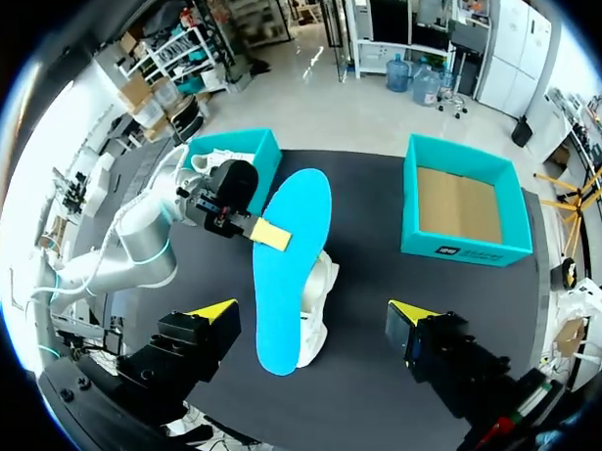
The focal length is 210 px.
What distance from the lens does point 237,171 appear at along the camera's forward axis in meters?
0.276

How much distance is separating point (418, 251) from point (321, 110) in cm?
198.4

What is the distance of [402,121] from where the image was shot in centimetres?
165.6

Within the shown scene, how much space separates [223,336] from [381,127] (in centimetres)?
203.0

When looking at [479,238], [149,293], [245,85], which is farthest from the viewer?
[245,85]

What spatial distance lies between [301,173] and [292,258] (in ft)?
0.354

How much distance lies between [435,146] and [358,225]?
0.328 m

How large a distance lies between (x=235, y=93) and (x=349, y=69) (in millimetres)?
1741

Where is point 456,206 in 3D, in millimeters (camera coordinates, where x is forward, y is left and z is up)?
(485, -462, 58)

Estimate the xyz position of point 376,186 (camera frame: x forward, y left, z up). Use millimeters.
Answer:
(581, -225, 119)

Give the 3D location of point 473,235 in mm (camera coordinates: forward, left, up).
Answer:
(441, -496, -26)

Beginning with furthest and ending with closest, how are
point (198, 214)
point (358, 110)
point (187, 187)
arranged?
point (358, 110)
point (187, 187)
point (198, 214)

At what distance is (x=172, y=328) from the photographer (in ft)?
0.204

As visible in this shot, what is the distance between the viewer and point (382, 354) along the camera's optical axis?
400 mm

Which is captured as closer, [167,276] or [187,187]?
[187,187]

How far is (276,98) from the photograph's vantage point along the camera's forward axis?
2245 millimetres

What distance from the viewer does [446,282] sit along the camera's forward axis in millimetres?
425

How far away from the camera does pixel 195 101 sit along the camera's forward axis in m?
1.258

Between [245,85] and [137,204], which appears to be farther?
[245,85]

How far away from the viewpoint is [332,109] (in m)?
1.920

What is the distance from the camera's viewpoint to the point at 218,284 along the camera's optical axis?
0.576 metres

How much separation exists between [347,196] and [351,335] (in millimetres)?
385

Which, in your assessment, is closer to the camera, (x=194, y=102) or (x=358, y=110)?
(x=194, y=102)
